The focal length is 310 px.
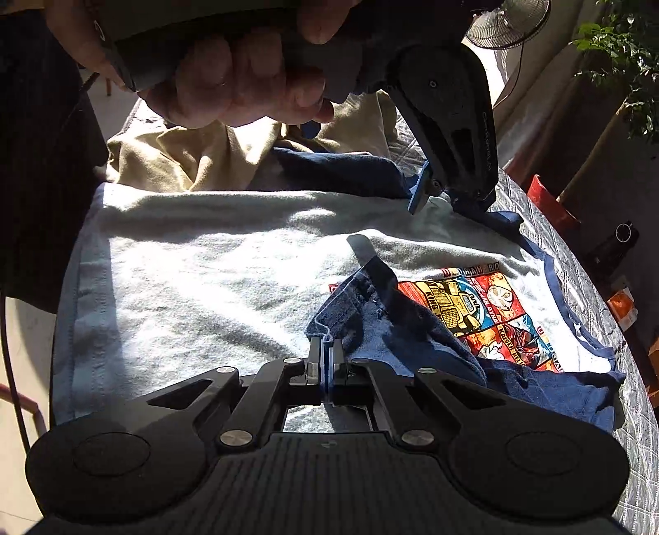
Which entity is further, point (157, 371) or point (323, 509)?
point (157, 371)

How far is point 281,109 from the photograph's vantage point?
9.9 centimetres

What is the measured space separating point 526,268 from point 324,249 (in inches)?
10.23

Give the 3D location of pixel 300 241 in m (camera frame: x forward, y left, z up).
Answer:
(0.219, 0.020, 0.026)

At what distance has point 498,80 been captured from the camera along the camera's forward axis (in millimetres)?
854

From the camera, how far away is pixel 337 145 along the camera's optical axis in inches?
10.93

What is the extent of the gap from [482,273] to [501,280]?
0.086 feet

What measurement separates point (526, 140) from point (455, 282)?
39.97 inches

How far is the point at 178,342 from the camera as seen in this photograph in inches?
5.60

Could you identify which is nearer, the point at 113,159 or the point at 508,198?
the point at 113,159

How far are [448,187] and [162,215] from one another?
18.1cm

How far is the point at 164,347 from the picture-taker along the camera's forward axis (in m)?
0.14

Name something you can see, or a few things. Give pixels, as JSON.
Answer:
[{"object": "fan", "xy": [510, 20]}, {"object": "leafy plant", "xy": [617, 53]}]

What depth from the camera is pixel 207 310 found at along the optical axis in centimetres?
16.0

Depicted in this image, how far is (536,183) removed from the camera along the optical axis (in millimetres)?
824

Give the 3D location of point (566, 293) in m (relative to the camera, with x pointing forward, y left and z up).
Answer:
(0.336, -0.333, -0.023)

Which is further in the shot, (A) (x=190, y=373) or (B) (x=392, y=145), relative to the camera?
(B) (x=392, y=145)

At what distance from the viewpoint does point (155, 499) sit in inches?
1.37
